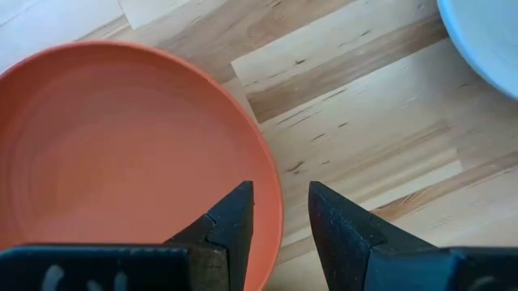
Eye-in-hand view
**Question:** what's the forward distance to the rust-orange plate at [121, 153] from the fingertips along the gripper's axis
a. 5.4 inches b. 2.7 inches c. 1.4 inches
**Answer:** b

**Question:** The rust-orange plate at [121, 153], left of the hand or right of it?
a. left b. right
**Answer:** a

